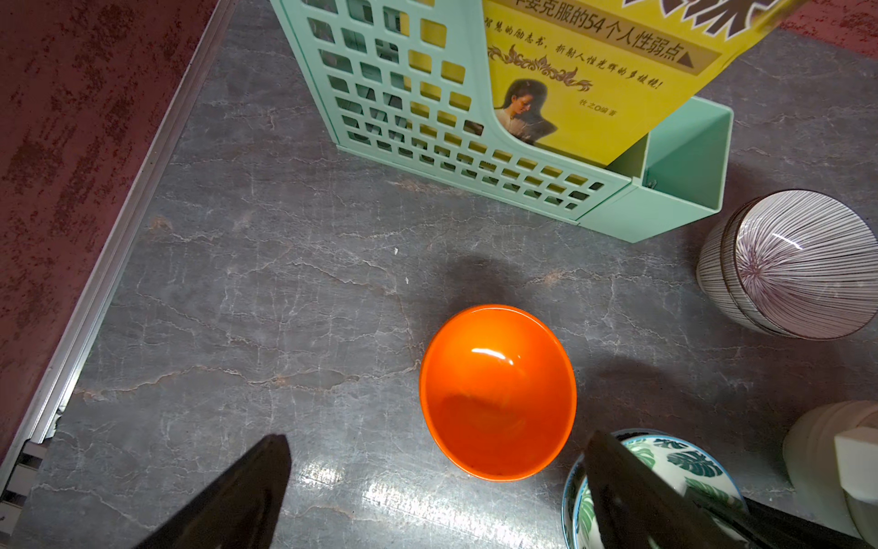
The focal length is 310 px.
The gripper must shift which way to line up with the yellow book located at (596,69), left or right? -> right
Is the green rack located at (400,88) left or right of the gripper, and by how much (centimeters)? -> 2.4cm to the left
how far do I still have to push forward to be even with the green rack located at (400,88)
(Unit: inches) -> 7.0in
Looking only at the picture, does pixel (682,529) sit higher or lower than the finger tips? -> lower
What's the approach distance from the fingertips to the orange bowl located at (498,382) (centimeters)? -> 13.1cm
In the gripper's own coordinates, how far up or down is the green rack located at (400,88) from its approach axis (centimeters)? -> 9.8cm up
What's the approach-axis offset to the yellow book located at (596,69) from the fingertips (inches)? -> 5.5in
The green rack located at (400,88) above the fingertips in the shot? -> yes
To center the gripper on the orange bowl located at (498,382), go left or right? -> right
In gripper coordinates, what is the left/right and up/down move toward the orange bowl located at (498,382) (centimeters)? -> 5.3cm to the right; 10.7cm down
